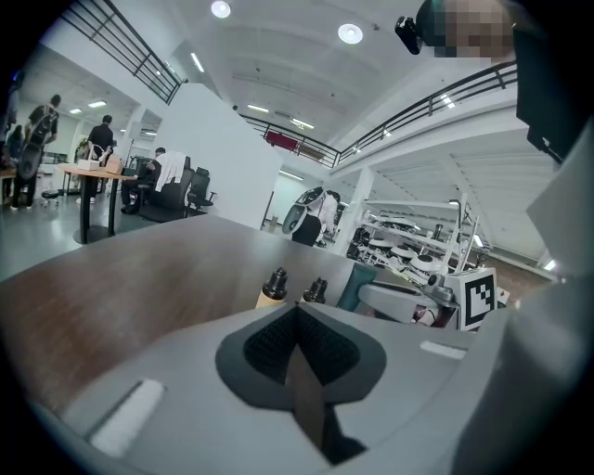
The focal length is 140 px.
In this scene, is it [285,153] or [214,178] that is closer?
[214,178]

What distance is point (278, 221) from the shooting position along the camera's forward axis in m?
5.789

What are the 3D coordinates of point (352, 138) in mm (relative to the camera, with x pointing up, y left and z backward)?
(4324, -2626, -5462)

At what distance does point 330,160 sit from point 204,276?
610.3 cm

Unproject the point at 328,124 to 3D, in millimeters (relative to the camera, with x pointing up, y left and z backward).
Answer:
(5360, -1644, -5842)

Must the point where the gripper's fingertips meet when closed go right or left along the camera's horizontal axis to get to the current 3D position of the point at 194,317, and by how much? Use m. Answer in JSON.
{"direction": "left", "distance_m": 0.123}

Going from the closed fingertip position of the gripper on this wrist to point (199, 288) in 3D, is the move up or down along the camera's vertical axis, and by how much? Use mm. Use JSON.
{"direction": "down", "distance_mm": 28}

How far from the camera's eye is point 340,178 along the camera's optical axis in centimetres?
418.0

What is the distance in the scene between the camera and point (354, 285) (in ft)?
0.611

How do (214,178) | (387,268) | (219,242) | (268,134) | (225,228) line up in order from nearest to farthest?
(219,242), (225,228), (387,268), (214,178), (268,134)

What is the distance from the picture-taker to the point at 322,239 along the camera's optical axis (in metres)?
6.669

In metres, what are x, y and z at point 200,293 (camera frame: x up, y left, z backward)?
(-0.085, 0.131, -0.166)

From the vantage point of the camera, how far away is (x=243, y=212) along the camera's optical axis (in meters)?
3.400

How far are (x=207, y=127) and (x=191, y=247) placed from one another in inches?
160.99

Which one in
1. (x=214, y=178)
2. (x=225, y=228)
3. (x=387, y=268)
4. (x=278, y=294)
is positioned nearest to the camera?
(x=278, y=294)

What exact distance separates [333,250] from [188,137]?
4.544 meters

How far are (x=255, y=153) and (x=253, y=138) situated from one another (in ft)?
1.288

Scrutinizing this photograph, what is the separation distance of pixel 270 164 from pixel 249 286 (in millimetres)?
3574

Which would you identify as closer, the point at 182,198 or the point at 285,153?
the point at 182,198

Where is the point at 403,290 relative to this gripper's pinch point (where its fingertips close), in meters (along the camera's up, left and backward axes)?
(-0.041, -0.168, -0.076)

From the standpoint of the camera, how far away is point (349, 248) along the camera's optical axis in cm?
285.8

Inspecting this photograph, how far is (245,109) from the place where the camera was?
582.5 centimetres

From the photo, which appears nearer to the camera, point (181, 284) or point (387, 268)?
point (181, 284)

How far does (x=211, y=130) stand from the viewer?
2716 millimetres

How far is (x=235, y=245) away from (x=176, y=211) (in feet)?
5.592

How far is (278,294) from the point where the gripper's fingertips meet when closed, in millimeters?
50

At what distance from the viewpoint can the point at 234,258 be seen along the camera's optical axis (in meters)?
0.306
